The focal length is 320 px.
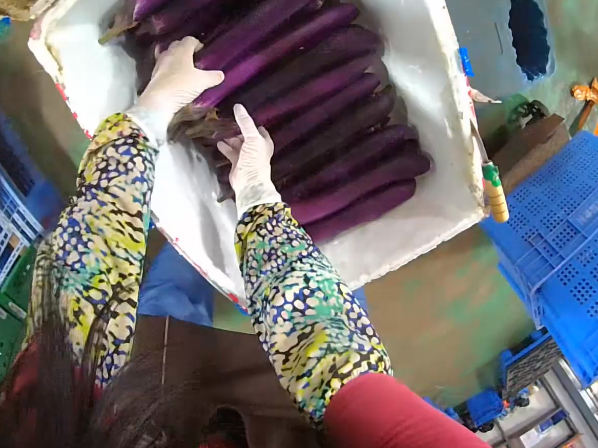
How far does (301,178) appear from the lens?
1.851 ft

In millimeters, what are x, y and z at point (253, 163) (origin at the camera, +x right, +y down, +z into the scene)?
(-61, -80, 415)

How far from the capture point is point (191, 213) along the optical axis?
441 millimetres

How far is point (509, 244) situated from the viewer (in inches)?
28.74

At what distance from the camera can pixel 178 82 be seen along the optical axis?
0.319 m

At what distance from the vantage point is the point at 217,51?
36.7cm

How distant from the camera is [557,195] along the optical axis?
682mm

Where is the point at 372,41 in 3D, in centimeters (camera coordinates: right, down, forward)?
(12.2, -32.7, 48.3)

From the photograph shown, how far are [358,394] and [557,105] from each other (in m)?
1.245

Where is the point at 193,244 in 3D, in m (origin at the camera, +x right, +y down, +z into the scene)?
(-0.149, 0.029, 0.427)

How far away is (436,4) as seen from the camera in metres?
0.268

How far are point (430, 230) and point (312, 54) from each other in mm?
345

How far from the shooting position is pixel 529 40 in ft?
1.846

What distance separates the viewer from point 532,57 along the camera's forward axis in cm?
59.4

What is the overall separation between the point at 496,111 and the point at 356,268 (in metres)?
0.753
